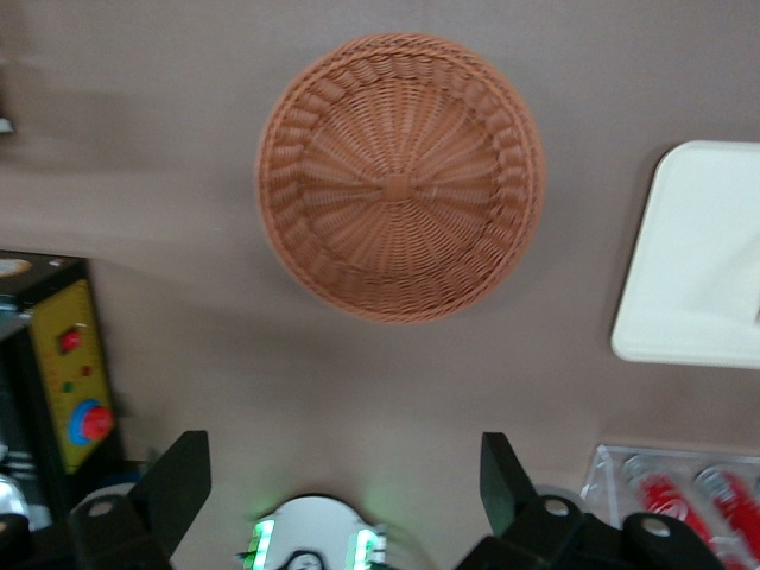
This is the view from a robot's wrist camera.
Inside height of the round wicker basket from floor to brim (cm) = 4.3
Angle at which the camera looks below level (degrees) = 67
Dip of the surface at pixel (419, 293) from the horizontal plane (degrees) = 52
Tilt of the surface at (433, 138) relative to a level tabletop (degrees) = 3
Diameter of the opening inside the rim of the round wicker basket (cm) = 27.4
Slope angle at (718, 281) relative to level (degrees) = 0
